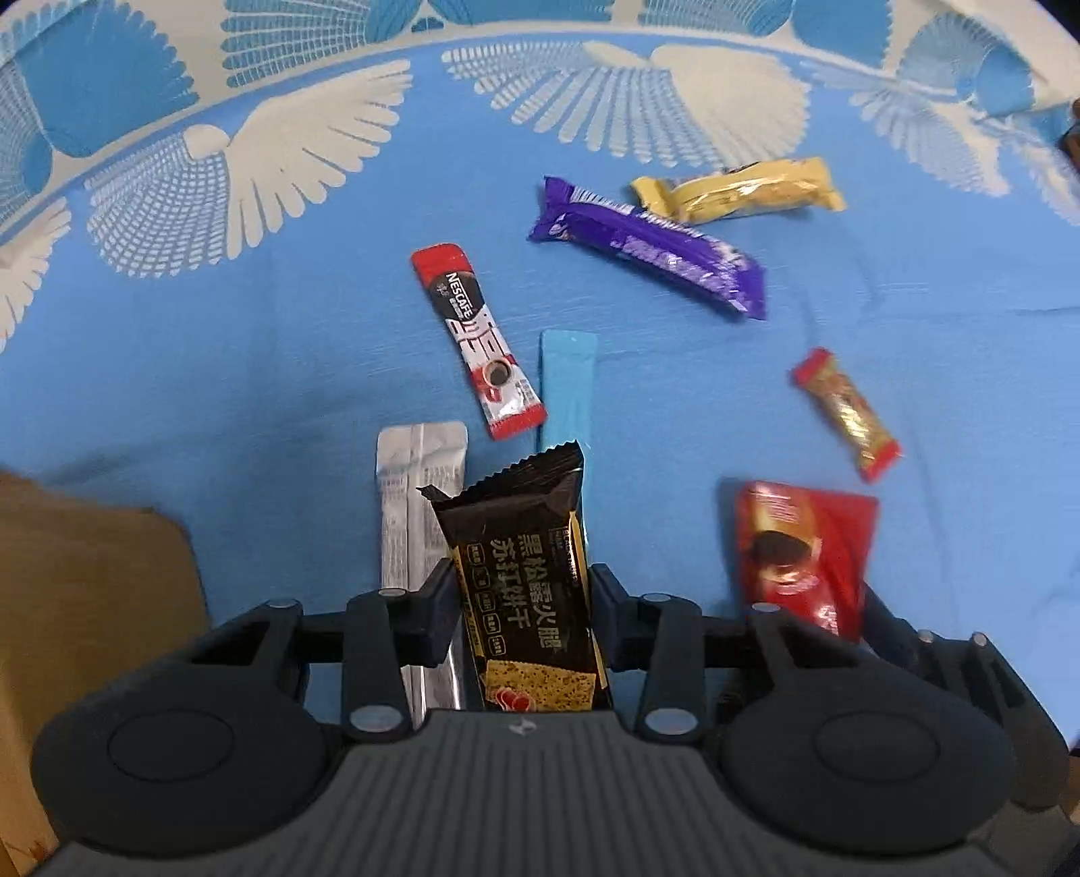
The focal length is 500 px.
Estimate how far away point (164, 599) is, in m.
0.172
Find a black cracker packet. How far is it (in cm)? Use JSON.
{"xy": [522, 560], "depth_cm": 13.5}
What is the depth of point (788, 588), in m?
0.173
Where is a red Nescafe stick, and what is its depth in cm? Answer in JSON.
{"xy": [476, 336], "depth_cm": 21.3}
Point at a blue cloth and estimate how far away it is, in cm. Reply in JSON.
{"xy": [270, 350], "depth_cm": 21.8}
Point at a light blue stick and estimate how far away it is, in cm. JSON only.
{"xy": [568, 385], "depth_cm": 21.2}
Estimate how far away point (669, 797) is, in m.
0.045
